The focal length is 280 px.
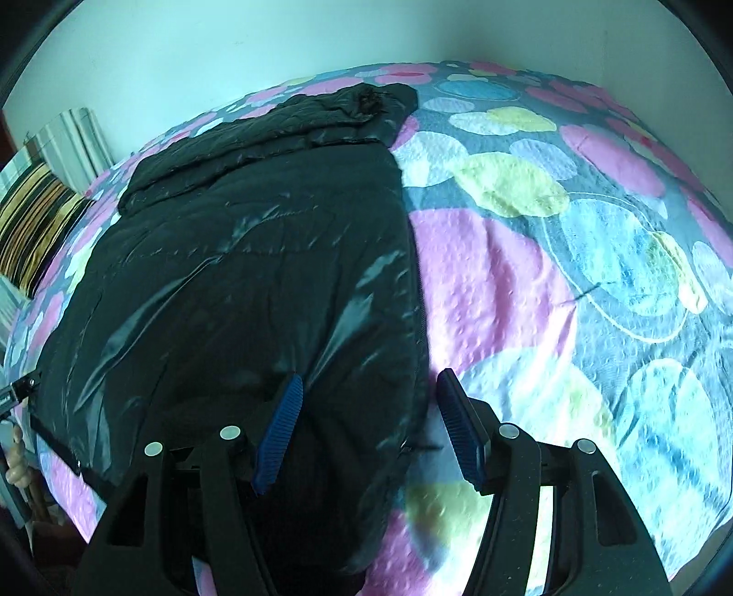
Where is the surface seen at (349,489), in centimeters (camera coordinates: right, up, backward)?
(-0.8, -6.6, -8.6)

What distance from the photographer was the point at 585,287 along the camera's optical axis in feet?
0.407

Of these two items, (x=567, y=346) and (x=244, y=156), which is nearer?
(x=567, y=346)

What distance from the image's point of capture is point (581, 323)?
113mm

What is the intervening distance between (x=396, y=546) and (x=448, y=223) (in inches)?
6.77

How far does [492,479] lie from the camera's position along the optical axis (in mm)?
59

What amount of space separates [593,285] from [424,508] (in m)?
0.142

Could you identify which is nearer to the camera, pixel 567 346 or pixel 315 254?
pixel 567 346

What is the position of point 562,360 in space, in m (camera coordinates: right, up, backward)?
(0.087, -0.025, -0.106)

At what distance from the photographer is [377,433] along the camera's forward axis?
9.8 cm

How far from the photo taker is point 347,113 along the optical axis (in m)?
0.220

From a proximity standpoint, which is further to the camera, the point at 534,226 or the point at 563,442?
the point at 534,226

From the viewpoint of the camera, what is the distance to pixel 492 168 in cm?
20.6

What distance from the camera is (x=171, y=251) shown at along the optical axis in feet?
0.509

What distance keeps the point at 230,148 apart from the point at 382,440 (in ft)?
0.922

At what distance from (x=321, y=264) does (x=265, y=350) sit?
5.1 centimetres

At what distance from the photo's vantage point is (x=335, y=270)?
13.9cm
